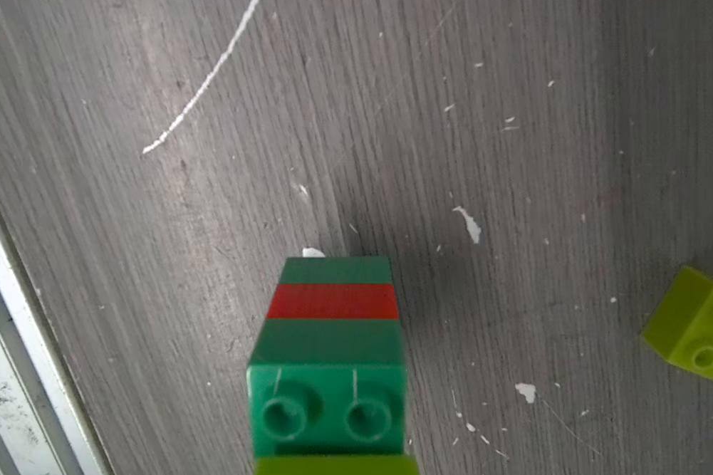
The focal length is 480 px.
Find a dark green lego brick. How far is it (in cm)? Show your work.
Location: (307, 380)
Opposite edges: (249, 388), (406, 384)
Size in the image = √((406 − 249)² + (388 − 384)²) = 157 px
Actual size ≈ 3.0 cm
Distance from the camera = focal length × actual size / size in the image = 480 × 3.0 / 157 = 9.2 cm
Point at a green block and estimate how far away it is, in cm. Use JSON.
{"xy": [710, 330], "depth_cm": 16.9}
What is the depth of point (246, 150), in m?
0.175
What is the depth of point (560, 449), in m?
0.210
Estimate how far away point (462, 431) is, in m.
0.209
